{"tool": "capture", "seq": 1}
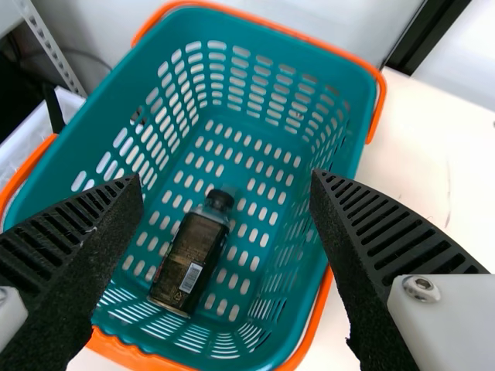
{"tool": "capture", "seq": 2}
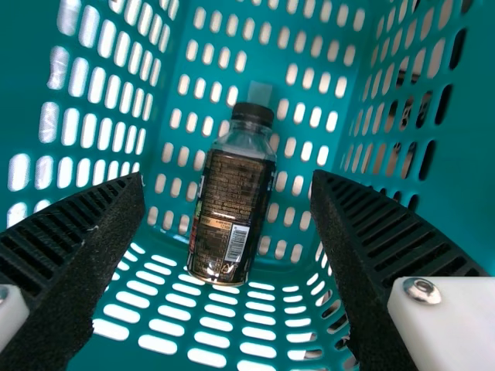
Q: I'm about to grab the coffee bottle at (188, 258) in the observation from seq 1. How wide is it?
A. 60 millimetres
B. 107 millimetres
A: A
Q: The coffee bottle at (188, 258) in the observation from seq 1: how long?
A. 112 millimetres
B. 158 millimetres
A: B
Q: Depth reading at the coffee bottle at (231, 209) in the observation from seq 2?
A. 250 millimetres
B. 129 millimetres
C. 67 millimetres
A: A
